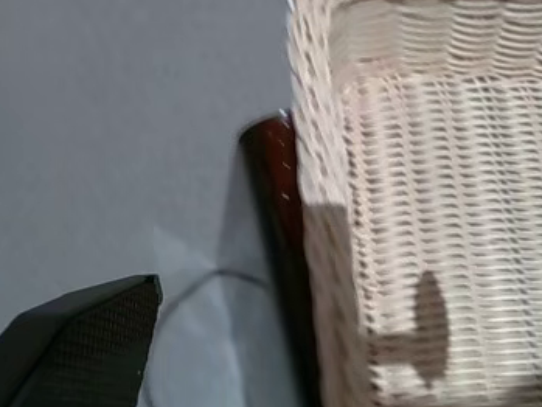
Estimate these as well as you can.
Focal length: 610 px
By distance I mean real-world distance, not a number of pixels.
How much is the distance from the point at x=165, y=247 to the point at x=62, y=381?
Around 22.1 in, point to point.
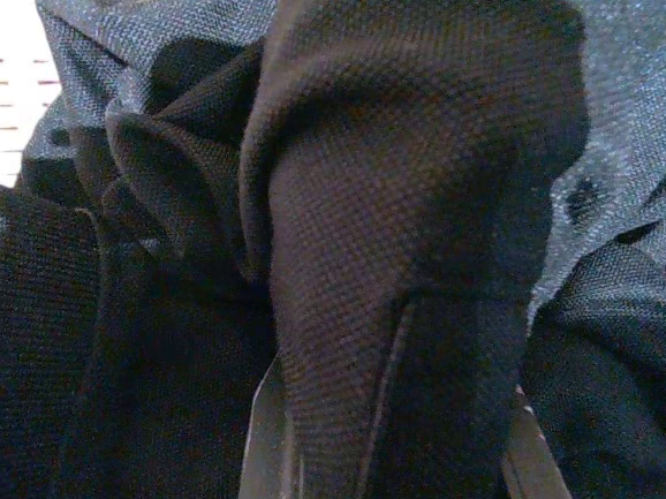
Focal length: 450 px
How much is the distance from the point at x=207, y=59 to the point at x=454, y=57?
Around 2.4 in, point to point.
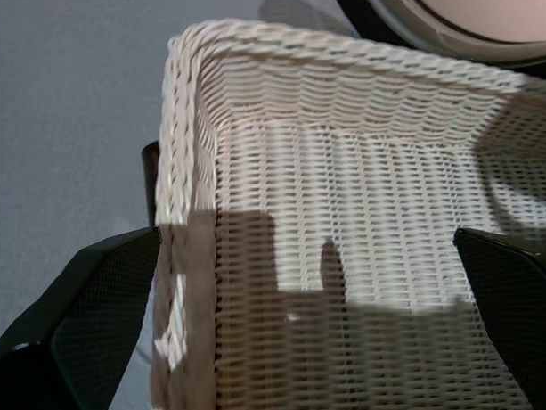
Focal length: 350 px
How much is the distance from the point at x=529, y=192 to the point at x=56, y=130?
Around 25.0 in, point to point.
